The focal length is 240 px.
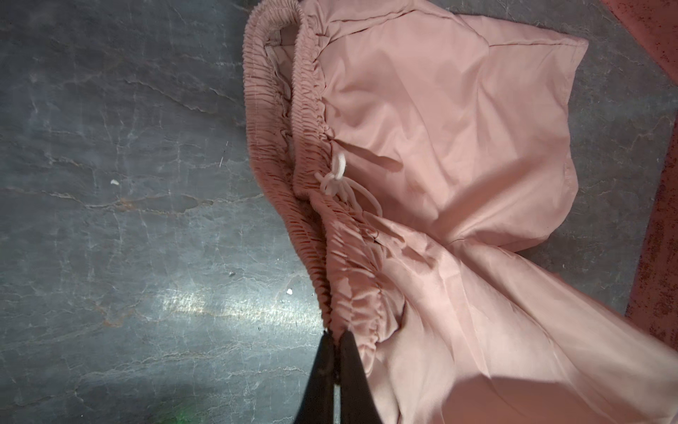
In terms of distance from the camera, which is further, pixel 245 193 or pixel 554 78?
pixel 554 78

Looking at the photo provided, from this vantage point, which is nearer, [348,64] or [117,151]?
[117,151]

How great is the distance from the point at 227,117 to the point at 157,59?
0.070 metres

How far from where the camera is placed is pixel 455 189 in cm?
33.0

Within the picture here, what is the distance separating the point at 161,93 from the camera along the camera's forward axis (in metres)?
0.216

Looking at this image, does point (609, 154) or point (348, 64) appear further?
point (609, 154)

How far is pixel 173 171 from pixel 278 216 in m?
0.105

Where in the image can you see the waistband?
[278,129]

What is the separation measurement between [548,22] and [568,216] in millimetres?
311

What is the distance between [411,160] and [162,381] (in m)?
0.347

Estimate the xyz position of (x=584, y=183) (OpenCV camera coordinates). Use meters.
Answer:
(0.469, -0.048, 0.449)

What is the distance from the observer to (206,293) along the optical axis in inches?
9.56

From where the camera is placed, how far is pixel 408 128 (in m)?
0.286

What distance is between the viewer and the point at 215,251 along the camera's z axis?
0.242 metres

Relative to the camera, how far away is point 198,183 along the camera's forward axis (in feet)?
0.762

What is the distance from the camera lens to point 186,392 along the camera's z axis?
0.244 meters

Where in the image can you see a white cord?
[336, 176]

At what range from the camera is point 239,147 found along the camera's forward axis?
0.242 metres

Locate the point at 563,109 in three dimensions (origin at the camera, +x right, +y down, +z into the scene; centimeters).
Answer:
(37.7, -15.8, 39.6)
